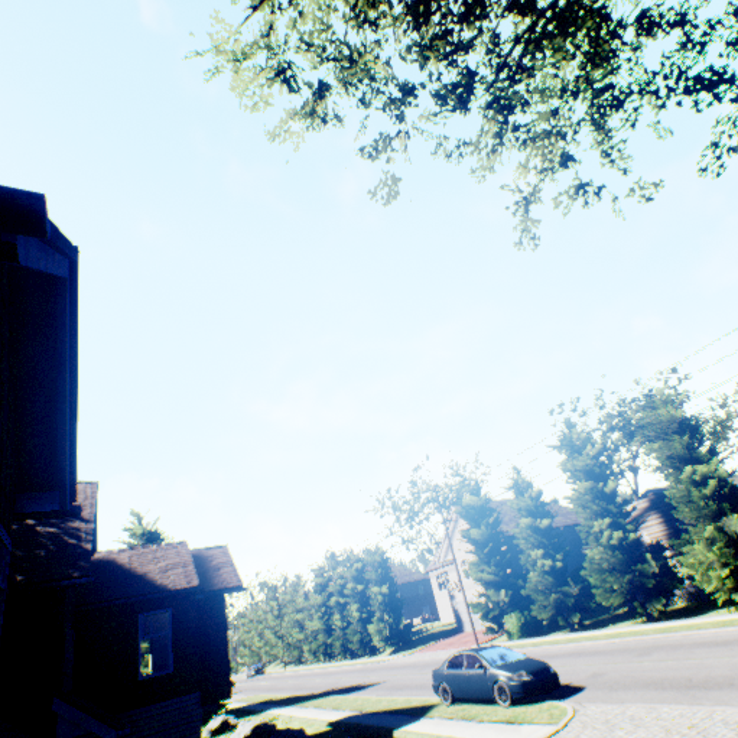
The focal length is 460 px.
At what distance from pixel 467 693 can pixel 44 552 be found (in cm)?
1362

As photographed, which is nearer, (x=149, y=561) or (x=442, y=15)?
(x=442, y=15)

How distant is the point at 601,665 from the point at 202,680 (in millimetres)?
14527

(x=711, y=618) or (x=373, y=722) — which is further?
(x=711, y=618)

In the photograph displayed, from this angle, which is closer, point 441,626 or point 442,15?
point 442,15

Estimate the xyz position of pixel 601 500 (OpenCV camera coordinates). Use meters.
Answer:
(13.71, 7.81, 25.89)

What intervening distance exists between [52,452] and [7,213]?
15.5 feet

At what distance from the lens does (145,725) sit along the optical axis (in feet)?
47.9

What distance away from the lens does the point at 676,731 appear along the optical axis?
27.0 feet

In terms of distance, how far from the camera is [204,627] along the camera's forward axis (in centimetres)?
1715

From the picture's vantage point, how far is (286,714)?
2304 cm

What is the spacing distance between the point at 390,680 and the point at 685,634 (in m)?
16.3

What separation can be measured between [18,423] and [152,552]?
15.7m

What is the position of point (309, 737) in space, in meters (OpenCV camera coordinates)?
(-1.95, 12.49, 14.93)

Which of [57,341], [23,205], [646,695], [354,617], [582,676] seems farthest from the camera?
[354,617]

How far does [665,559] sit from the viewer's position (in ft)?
75.4

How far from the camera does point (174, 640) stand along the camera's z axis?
16128 millimetres

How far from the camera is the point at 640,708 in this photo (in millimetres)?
10153

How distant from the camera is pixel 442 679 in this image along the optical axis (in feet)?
51.8

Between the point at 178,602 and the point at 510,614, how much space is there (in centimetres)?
2301

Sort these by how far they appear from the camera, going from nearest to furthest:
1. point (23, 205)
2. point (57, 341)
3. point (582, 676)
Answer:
point (23, 205)
point (57, 341)
point (582, 676)

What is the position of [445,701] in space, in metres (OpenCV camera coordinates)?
(2.76, 11.84, 15.51)

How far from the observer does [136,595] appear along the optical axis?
16229mm
